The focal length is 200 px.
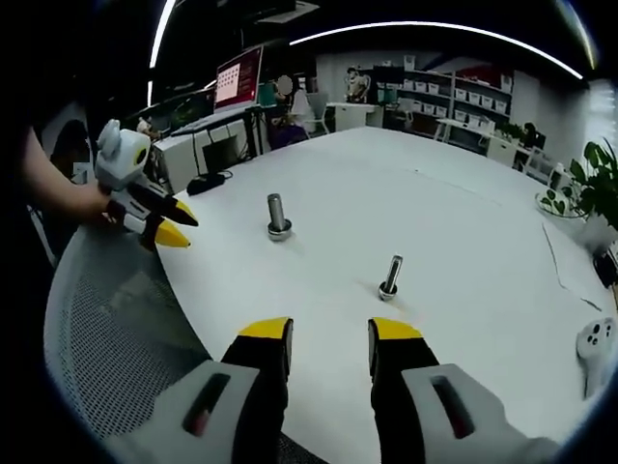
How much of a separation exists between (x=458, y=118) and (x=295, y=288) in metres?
5.390

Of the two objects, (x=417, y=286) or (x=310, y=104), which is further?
(x=310, y=104)

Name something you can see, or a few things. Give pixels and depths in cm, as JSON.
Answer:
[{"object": "slimmer grey metal bolt", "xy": [391, 276], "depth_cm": 18.9}]

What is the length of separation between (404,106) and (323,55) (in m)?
2.887

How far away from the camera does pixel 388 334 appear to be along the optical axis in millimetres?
82

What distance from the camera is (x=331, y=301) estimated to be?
21.4cm

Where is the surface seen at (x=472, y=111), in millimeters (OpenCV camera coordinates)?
(3563, -2783, 3153)

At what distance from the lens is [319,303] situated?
0.213m

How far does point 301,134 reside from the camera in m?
2.389

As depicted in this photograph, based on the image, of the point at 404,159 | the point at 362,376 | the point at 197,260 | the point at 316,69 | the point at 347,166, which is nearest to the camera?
the point at 362,376

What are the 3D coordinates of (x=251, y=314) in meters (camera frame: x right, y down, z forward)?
(-0.076, 0.093, 0.202)

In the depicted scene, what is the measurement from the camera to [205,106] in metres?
3.458

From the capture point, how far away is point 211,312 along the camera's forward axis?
0.662ft

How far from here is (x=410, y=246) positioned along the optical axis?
10.77 inches

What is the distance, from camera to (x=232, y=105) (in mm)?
676

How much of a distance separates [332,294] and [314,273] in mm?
39

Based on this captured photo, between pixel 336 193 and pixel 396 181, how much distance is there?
158 mm

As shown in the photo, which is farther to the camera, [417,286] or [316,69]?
[316,69]
